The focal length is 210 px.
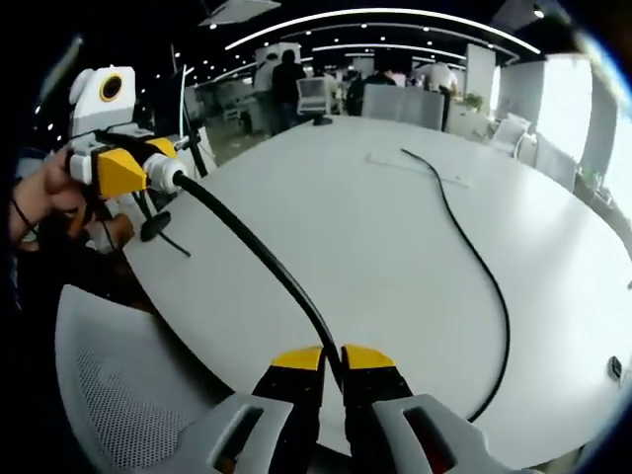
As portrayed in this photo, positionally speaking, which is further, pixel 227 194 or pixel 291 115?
pixel 291 115

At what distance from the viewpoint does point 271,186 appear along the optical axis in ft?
1.548

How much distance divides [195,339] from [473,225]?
0.500 m

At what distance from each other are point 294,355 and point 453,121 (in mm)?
3431

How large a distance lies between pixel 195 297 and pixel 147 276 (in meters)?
0.155

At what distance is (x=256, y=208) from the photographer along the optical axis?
1.339 feet

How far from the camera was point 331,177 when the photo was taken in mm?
480

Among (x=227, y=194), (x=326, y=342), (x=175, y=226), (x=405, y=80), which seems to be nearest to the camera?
(x=326, y=342)

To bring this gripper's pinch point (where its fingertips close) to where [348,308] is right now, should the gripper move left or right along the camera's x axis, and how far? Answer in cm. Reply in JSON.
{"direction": "right", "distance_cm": 2.3}

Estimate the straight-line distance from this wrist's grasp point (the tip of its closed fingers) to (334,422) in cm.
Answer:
11.4

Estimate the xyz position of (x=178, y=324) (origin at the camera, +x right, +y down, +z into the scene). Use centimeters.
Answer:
(-21.1, 11.5, 22.9)

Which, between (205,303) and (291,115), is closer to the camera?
(205,303)

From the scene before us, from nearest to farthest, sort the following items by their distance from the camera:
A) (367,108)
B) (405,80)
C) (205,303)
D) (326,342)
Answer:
1. (326,342)
2. (205,303)
3. (367,108)
4. (405,80)

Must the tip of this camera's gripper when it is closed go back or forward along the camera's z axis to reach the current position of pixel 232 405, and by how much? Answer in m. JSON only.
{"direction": "back", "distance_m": 0.079}

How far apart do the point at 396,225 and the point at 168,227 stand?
0.499 meters

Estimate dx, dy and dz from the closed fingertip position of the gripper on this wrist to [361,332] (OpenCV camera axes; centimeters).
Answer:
(3.7, 3.8, 9.4)

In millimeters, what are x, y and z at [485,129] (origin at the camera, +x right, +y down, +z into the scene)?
(2415, -1734, 2100)

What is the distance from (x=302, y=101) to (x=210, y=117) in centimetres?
287.3

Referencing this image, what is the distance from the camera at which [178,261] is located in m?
0.316

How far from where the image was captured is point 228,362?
7.71 inches

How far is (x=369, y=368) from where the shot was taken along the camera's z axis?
76 mm

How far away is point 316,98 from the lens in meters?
2.369

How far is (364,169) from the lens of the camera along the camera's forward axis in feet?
1.651

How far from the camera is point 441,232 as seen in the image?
324 mm

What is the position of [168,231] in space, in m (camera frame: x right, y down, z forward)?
(-0.365, -0.030, 0.384)

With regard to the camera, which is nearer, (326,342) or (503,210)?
(326,342)

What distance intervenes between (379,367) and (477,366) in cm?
19.9
